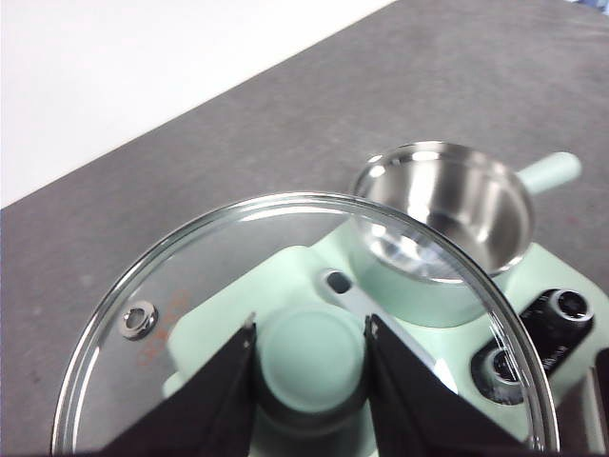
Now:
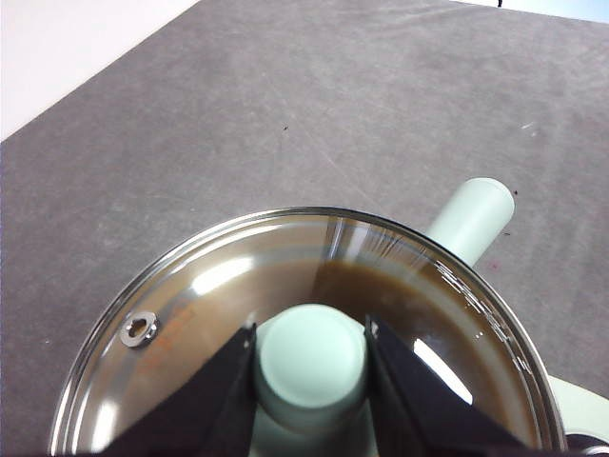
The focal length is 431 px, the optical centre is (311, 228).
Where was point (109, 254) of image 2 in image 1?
[333, 146]
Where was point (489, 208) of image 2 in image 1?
[565, 164]
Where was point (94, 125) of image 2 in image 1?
[335, 65]
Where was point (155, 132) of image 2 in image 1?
[372, 80]
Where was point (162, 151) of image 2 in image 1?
[374, 93]
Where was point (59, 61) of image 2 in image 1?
[324, 17]
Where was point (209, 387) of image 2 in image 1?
on the gripper
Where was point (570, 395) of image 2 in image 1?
[573, 274]
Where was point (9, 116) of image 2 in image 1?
[287, 48]
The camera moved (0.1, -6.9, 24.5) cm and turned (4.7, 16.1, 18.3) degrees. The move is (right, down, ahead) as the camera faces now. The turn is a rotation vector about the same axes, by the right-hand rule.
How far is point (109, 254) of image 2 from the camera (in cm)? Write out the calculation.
Same point in image 1: (333, 146)
Lens distortion: small
Corrected for the turn = (333, 146) rotated by (-4.7, -16.1, -18.3) degrees = (190, 196)
Parallax in x = 190 - 109 = 81 px
Pixels from centre = 190 - 311 = -121 px
Depth = (focal length * move right - pixels from centre * move ahead) / parallax = (431 * 0.1 - (-121) * 24.5) / 81 = (43.1 - (-2964.5)) / 81 = 3007.6 / 81 = 37.1 cm
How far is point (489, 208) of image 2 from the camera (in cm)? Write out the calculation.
Same point in image 1: (565, 164)
Lens distortion: small
Corrected for the turn = (565, 164) rotated by (-4.7, -16.1, -18.3) degrees = (399, 155)
Parallax in x = 399 - 489 = -90 px
Pixels from centre = 399 - 311 = 88 px
Depth = (focal length * move right - pixels from centre * move ahead) / parallax = (431 * 0.1 - 88 * 24.5) / (-90) = (43.1 - 2156) / (-90) = -2112.9 / (-90) = 23.5 cm
